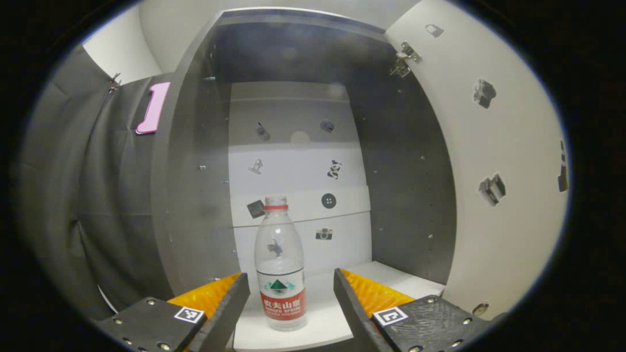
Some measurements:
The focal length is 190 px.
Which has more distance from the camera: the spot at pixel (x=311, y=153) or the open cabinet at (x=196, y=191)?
The spot at pixel (x=311, y=153) sits farther back.
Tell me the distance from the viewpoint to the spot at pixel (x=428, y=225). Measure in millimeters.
The spot at pixel (x=428, y=225) sits about 308 millimeters away.
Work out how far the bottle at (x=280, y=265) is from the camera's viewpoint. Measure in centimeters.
Maybe 19.7 centimeters.
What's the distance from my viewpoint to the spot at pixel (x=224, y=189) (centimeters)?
Roughly 36.9 centimeters from the viewpoint.
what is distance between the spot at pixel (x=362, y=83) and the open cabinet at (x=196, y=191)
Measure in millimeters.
It comes to 542 millimeters.
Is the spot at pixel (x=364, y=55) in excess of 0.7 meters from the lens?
no
